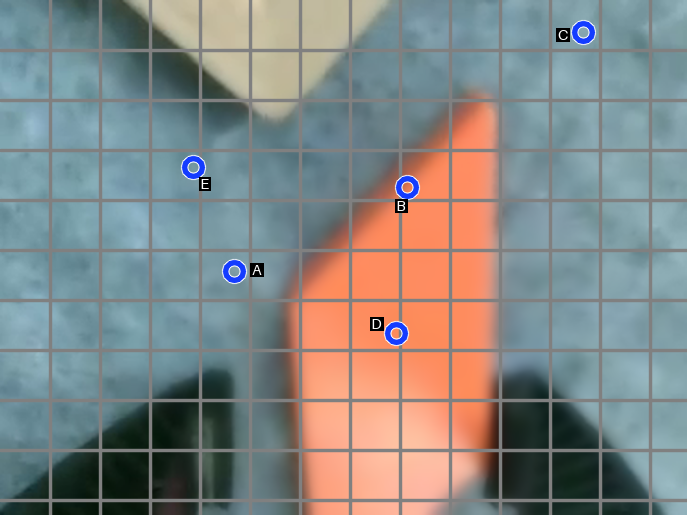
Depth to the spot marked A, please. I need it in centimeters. About 11 cm.
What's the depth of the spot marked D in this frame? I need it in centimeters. Roughly 11 cm from the viewpoint.
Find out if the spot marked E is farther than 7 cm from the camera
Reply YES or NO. YES
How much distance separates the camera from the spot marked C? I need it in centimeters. The depth is 10 cm.
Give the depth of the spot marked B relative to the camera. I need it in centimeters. Looks like 10 cm.
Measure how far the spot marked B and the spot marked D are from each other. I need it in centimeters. approx 2 cm
